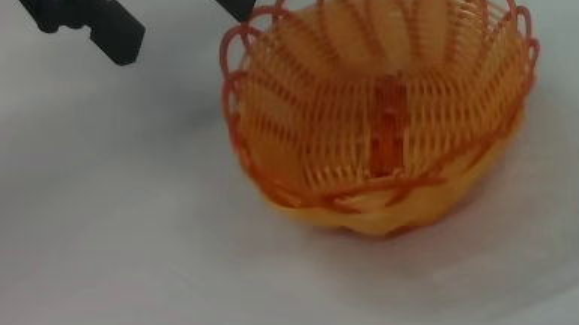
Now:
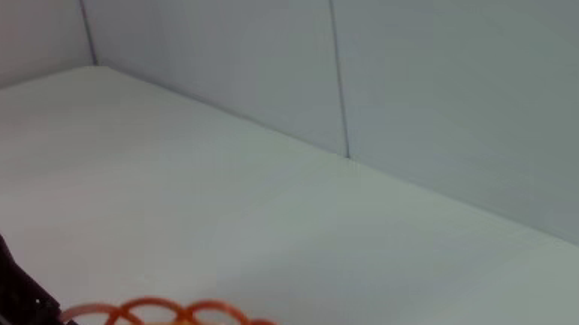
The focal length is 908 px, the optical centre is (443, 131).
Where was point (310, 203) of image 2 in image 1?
out of view
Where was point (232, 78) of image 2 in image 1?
out of view
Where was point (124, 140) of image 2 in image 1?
out of view
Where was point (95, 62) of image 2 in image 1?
out of view
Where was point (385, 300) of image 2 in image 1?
out of view
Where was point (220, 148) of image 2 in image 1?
out of view
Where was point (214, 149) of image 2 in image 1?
out of view
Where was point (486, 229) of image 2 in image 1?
out of view
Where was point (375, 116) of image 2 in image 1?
out of view
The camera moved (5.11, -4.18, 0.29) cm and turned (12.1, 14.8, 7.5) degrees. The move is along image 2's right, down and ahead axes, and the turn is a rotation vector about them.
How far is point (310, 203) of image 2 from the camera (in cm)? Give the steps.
In image 1: out of view, so can't triangulate
Depth ≈ 57.9 cm
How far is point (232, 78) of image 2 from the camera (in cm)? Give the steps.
In image 1: out of view, so can't triangulate
Depth ≈ 70.3 cm
